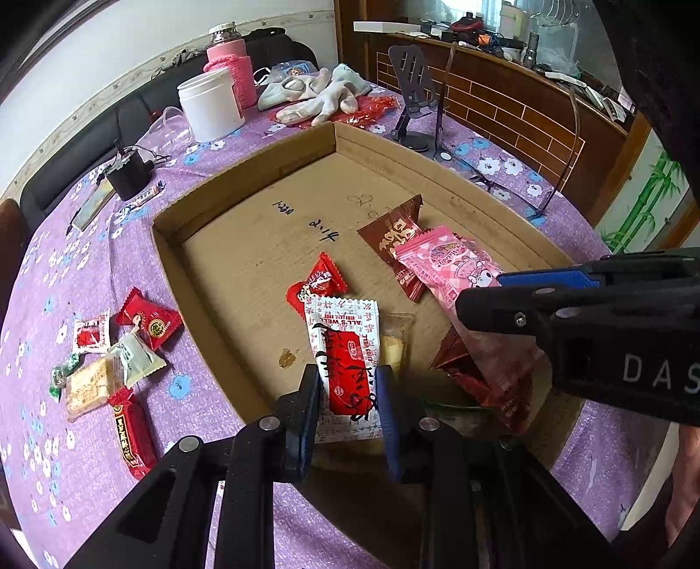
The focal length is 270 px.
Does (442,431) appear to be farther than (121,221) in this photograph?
No

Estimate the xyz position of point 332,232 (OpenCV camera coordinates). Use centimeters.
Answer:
(-1.0, -5.2, 19.9)

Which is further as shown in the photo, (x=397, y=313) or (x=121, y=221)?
(x=121, y=221)

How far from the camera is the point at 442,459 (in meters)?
0.061

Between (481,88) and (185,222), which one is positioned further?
(481,88)

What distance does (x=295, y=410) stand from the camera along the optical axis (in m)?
0.086

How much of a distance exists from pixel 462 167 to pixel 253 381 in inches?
11.08

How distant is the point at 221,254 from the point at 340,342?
0.436 feet

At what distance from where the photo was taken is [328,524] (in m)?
0.107

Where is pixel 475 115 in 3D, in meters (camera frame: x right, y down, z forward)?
(0.431, -0.620, 0.659)

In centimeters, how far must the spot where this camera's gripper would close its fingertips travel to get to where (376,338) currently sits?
2.2

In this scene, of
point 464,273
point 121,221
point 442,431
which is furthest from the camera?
point 121,221

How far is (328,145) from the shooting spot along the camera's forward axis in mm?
251

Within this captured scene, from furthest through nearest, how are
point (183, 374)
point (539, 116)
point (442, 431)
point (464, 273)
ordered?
point (539, 116)
point (183, 374)
point (464, 273)
point (442, 431)

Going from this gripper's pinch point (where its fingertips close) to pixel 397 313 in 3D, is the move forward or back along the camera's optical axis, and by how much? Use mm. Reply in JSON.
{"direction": "forward", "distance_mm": 33}

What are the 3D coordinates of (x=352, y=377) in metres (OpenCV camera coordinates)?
(0.003, 0.034, 0.116)

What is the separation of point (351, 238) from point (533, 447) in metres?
0.183

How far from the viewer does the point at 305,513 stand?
4.33 inches

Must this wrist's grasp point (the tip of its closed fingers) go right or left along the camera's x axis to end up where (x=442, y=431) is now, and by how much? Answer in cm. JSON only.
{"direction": "right", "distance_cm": 3.0}

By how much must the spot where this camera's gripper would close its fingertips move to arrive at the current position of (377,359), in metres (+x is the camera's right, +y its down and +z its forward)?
(0.015, -0.007, -0.004)

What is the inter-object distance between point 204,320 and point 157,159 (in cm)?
33.0

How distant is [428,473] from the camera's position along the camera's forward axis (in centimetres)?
6.1

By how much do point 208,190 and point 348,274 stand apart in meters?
0.146

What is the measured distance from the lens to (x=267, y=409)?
135 millimetres

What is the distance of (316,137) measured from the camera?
0.236 m

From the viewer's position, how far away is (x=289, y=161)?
0.235 m

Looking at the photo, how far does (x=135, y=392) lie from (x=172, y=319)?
0.065 metres
